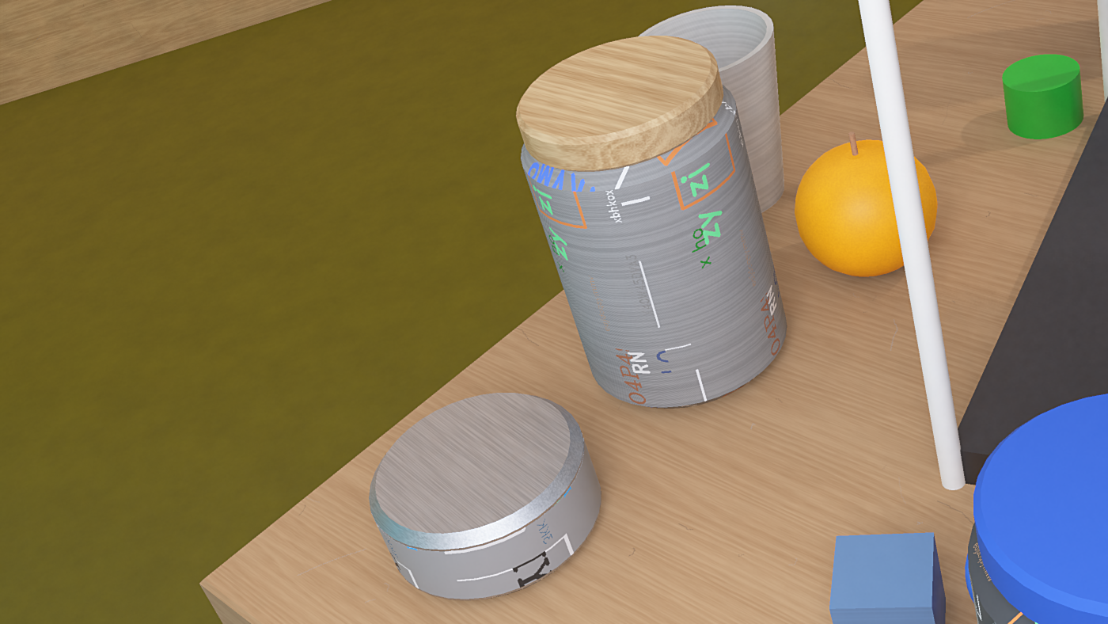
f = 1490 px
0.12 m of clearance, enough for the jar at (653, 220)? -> yes
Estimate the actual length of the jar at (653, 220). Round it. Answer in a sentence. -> At full length, the jar at (653, 220) measures close to 0.15 m.
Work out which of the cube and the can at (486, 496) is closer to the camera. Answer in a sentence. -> Depth-wise, of the cube and the can at (486, 496), the nearer is the cube.
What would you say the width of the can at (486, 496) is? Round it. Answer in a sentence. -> Measured across, the can at (486, 496) comes to 0.08 m.
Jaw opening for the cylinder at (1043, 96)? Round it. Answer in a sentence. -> The real-world width of the cylinder at (1043, 96) is close to 0.03 m.
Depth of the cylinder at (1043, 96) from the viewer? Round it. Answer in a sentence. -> In camera coordinates, the cylinder at (1043, 96) has a depth of 0.68 m.
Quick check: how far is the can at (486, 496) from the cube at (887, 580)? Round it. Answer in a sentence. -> The straight-line distance between the can at (486, 496) and the cube at (887, 580) is 0.15 m.
